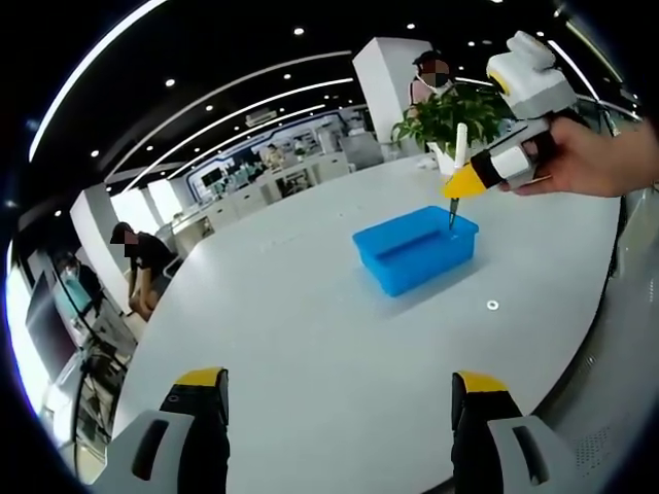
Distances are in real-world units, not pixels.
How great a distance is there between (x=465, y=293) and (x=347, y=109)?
5603mm

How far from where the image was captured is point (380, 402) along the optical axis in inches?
7.07

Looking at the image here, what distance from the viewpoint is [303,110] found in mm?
4184

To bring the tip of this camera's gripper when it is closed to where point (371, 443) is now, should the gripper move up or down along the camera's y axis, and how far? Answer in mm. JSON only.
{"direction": "down", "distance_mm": 100}

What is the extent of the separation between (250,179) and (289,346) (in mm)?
5070

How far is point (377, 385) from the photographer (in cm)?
19.7

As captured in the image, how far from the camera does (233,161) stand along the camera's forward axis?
4.373m

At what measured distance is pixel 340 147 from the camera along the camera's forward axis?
2875 millimetres

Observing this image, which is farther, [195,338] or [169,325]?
[169,325]

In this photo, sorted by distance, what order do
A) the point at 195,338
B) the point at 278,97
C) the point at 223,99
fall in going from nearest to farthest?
the point at 195,338 < the point at 223,99 < the point at 278,97

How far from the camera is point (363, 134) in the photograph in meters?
2.362

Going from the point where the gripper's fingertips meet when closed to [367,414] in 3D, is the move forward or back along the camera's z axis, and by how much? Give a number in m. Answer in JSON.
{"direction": "forward", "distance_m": 0.058}

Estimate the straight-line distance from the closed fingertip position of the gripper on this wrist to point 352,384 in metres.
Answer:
0.111

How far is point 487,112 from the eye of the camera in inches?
17.38

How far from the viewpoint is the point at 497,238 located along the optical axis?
318 mm

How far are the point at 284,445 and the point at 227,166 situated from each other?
18.675ft

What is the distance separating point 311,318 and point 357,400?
0.146 meters

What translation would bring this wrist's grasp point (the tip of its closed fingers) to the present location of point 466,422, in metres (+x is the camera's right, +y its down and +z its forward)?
(0.044, 0.000, -0.059)

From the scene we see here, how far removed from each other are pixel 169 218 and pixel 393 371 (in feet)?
19.505

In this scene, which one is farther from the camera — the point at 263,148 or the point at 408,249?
the point at 263,148

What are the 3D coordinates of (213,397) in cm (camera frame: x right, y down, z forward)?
(-5.1, 5.2, 6.3)

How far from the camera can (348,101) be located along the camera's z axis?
4221 millimetres

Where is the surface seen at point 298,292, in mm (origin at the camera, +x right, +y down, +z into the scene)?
(-75, 44, 366)

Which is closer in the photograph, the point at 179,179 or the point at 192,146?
the point at 192,146

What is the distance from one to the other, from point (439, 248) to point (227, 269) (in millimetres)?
531

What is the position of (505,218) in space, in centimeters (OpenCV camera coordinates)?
(34.6, -10.3, 35.9)

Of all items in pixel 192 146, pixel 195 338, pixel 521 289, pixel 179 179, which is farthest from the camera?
pixel 179 179
